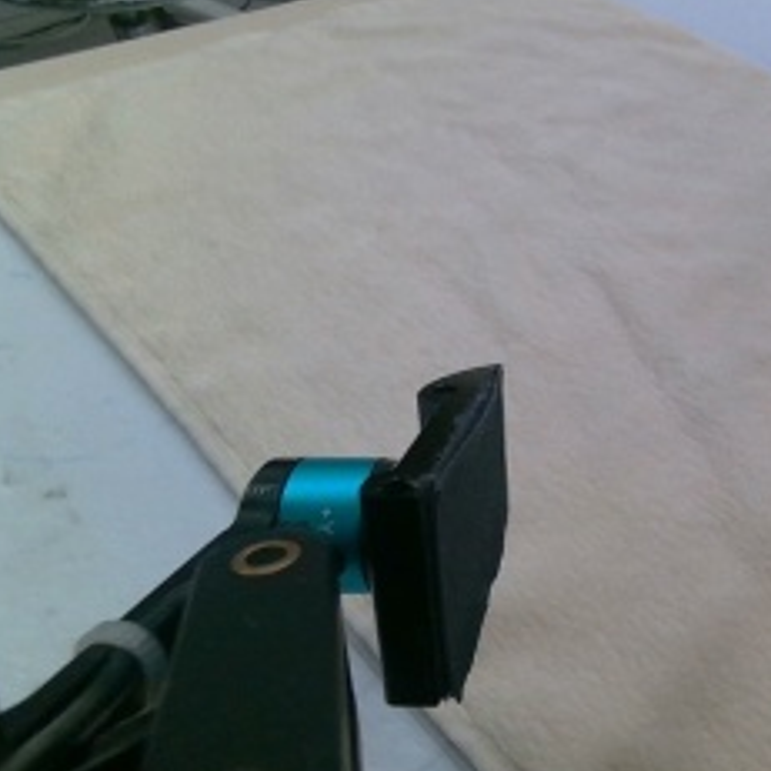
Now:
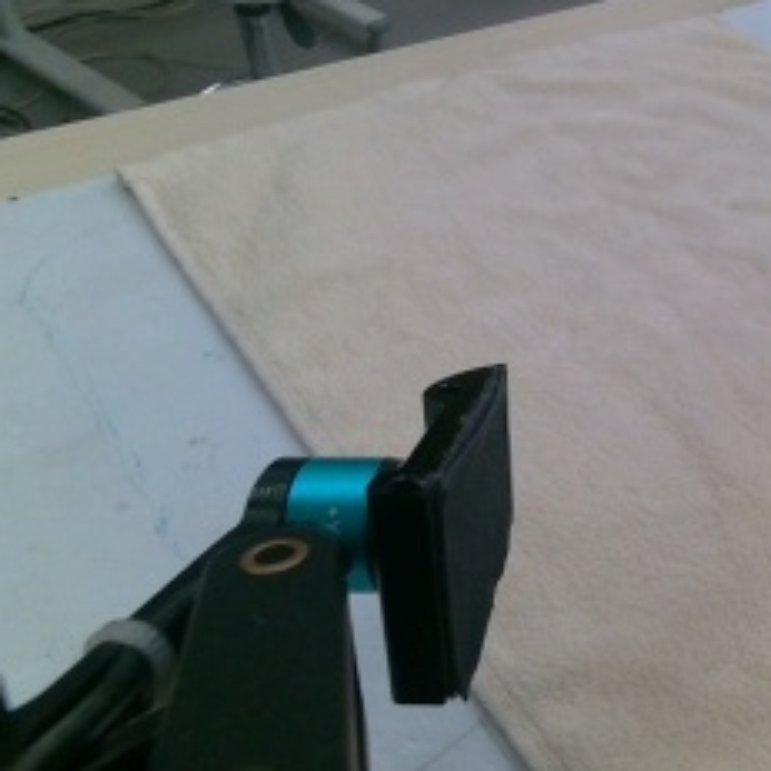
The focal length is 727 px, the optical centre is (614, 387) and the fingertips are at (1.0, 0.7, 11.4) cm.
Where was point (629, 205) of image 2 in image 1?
[449, 126]
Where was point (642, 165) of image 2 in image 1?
[464, 93]
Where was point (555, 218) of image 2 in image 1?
[374, 141]
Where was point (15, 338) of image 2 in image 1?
out of view
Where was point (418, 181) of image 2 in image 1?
[238, 118]
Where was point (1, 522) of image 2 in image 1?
out of view
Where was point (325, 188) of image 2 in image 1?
[142, 128]
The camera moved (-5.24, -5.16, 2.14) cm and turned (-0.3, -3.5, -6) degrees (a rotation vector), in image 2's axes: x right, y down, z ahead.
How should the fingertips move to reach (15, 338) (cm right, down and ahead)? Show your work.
In image 1: out of view, so can't triangulate
Depth by eye ≈ 23.1 cm
Right of the camera ≈ -19.3 cm
Down from the camera ≈ -1.6 cm
From the fingertips = (right, down, depth) − fingertips = (-19.3, -1.6, 23.1) − (1.0, 0.7, 11.4) = (-20.3, -2.3, 11.7) cm
Between the fingers? no
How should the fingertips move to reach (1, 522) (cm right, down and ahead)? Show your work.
In image 1: out of view, so can't triangulate
Depth by eye ≈ 19.2 cm
Right of the camera ≈ -16.4 cm
Down from the camera ≈ 3.6 cm
From the fingertips = (right, down, depth) − fingertips = (-16.4, 3.6, 19.2) − (1.0, 0.7, 11.4) = (-17.4, 2.9, 7.8) cm
Between the fingers? no
